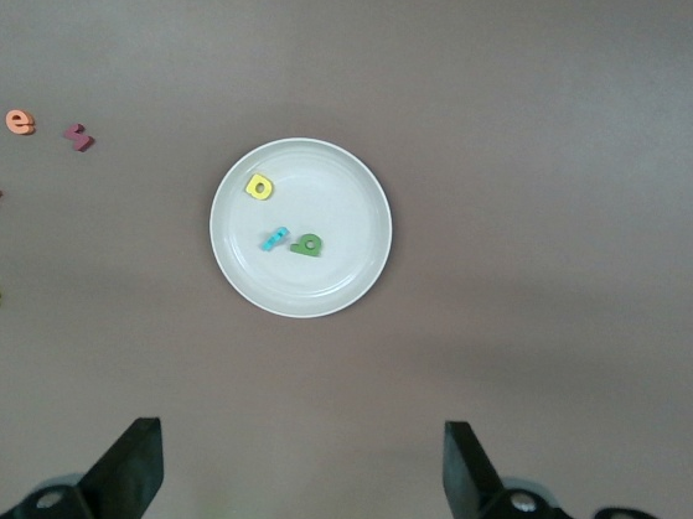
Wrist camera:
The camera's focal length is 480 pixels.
Guess how far the spot at (x=57, y=486) is from the lens.
(A) 1.9 inches (B) 4.2 inches
=> B
Determine whether the spot at (x=677, y=8) is located at a distance greater than 14 inches from the camera.
(A) Yes (B) No
=> A
What distance is the spot at (x=130, y=157) from the camera at?
(A) 6.0 inches (B) 11.2 inches (C) 21.0 inches
=> C
What is the distance between the camera and the spot at (x=324, y=86)?
(A) 20.1 inches (B) 9.9 inches
=> A
The spot at (x=678, y=315) is how far from the spot at (x=677, y=8)?
(A) 22.1 inches (B) 13.0 inches
=> B
